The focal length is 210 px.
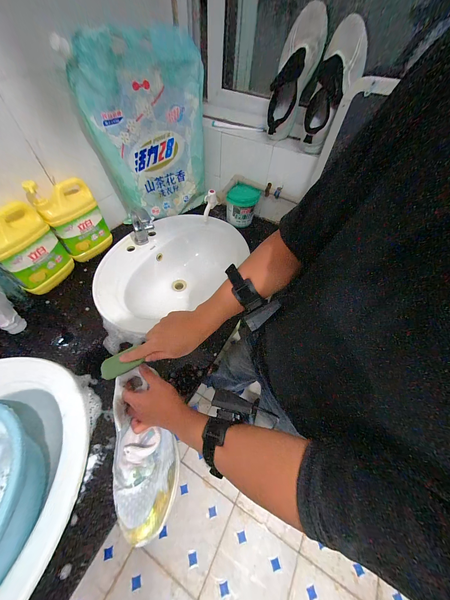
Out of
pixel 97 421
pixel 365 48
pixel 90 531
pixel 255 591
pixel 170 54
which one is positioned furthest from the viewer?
pixel 255 591

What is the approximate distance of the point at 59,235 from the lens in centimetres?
58.5

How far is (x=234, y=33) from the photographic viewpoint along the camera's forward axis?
50.1cm

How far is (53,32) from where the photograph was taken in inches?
16.18

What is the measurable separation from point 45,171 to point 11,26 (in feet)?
0.812

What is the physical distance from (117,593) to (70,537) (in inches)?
31.51

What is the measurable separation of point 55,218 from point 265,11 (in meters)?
0.716

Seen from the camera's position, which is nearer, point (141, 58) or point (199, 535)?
point (141, 58)

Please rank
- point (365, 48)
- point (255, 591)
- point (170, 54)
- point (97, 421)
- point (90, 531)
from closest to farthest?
point (90, 531) → point (97, 421) → point (365, 48) → point (170, 54) → point (255, 591)

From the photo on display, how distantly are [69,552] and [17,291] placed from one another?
56.9 centimetres

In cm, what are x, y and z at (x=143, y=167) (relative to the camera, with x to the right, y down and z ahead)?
(-27.6, -44.7, 69.7)

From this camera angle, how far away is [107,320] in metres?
0.569

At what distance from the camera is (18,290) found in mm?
562

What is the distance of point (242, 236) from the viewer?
848 millimetres

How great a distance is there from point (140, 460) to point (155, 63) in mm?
982

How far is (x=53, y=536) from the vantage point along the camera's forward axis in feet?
1.158

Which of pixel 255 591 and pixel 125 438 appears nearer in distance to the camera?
pixel 125 438

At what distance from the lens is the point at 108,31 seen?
1.546 ft

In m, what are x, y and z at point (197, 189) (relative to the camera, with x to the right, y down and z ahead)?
(-0.117, -0.461, 0.864)

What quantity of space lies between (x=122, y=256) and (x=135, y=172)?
282 mm

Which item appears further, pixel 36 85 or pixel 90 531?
pixel 36 85

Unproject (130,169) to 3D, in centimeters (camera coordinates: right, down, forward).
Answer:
(-30.8, -42.6, 67.5)

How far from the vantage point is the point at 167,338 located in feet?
1.238
